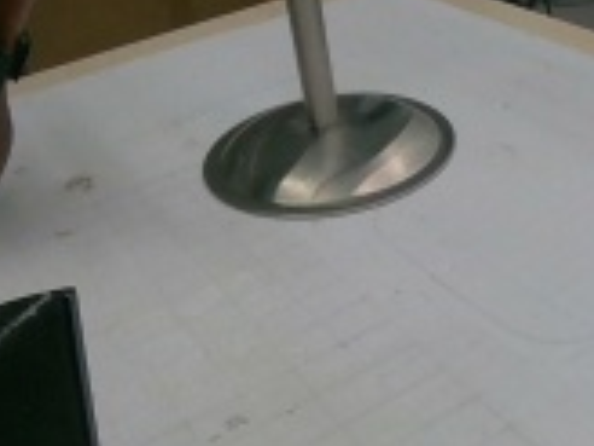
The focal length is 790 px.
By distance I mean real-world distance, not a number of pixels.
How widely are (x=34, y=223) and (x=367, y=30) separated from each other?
0.316 meters

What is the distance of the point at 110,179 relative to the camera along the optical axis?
49.2 cm

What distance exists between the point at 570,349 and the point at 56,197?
0.316 metres

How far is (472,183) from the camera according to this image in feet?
1.364

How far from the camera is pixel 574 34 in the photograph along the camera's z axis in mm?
576

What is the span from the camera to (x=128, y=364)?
0.339 meters

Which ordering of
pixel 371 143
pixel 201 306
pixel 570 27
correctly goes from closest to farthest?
pixel 201 306
pixel 371 143
pixel 570 27

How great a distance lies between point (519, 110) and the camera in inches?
18.97

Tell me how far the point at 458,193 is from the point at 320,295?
0.341 feet

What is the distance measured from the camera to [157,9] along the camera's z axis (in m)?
2.075

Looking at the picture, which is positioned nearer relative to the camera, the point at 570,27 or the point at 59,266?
the point at 59,266

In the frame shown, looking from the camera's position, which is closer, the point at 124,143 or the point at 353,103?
the point at 353,103

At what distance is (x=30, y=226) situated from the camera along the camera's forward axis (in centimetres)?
45.9

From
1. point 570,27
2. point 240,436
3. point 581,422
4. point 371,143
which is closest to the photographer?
point 581,422

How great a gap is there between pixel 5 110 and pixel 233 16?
1.154ft

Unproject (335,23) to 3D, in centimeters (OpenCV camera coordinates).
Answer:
(3.3, -16.5, 66.9)

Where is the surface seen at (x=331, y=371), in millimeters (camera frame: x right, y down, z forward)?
(14, 59, 311)

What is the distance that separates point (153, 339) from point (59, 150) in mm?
231

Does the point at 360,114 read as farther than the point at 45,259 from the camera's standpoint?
Yes

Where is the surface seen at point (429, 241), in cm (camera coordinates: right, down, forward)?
(6.4, 0.9, 37.7)

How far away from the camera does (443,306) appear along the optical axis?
0.333 meters

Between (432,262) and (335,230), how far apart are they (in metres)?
0.059

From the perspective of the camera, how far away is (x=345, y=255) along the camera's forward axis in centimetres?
37.9
